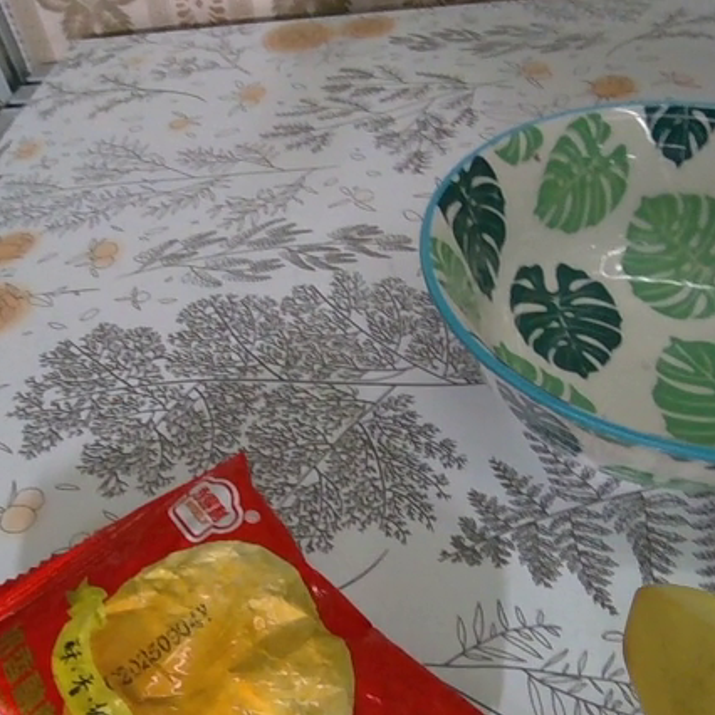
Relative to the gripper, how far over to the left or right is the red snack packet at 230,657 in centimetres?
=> left 1.3 cm
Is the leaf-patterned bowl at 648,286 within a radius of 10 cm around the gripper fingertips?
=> no
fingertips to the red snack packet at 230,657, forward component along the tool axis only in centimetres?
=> 2.9 cm
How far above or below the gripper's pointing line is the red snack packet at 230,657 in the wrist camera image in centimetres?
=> down 3.8 cm
